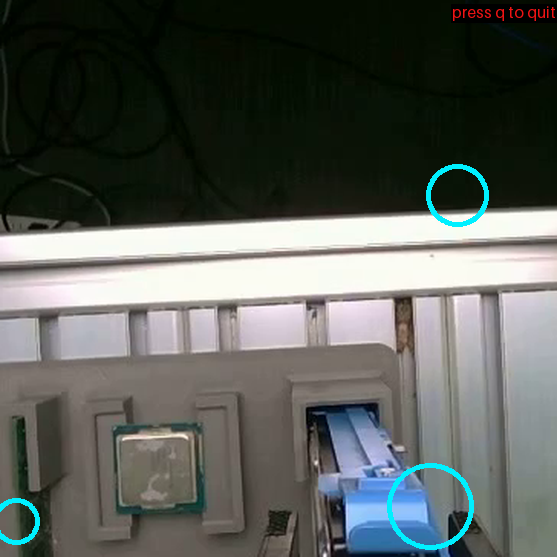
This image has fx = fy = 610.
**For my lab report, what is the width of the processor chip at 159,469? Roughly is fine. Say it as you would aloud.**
Thirty-seven millimetres

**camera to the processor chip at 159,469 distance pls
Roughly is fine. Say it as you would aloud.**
Two hundred fifty millimetres

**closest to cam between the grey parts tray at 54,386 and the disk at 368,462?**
The disk

